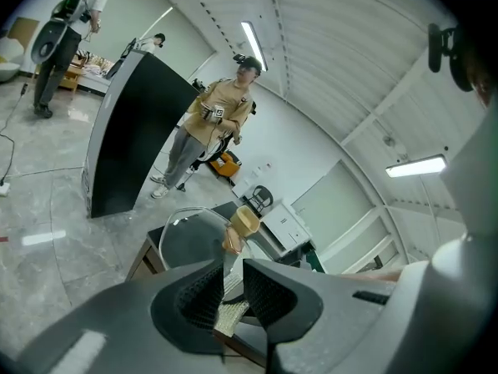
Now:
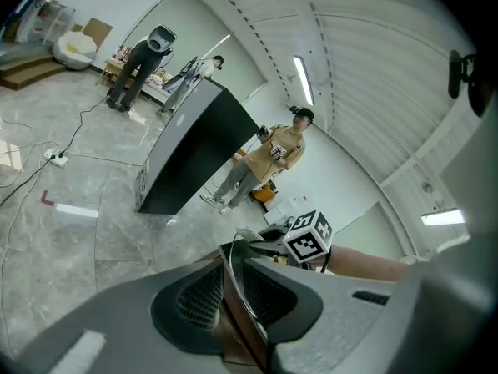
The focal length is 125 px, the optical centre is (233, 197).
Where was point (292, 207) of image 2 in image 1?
[257, 176]
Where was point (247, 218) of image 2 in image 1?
[214, 196]
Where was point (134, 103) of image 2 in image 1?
[72, 101]
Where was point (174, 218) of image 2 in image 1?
[132, 213]
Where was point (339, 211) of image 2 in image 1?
[304, 172]
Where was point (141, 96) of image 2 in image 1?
[78, 91]
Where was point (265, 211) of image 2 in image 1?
[232, 185]
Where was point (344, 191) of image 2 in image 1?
[306, 153]
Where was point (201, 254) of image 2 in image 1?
hidden
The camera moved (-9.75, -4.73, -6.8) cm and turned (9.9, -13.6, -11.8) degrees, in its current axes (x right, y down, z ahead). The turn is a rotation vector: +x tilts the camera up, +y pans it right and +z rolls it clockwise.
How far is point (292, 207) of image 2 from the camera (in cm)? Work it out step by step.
Same point in image 1: (257, 176)
Lens distortion: small
With the camera's turn undone = (257, 176) rotated by (-9.9, 13.6, 11.8) degrees = (291, 206)
Disparity in x = 291 − 292 = -1 px, too small to triangulate
Depth by eye ≈ 294.2 cm
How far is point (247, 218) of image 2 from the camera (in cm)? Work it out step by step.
Same point in image 1: (214, 196)
Lens distortion: small
With the camera's turn undone = (214, 196) rotated by (-9.9, 13.6, 11.8) degrees = (242, 217)
Disparity in x = 242 − 247 = -5 px, too small to triangulate
Depth by eye ≈ 243.2 cm
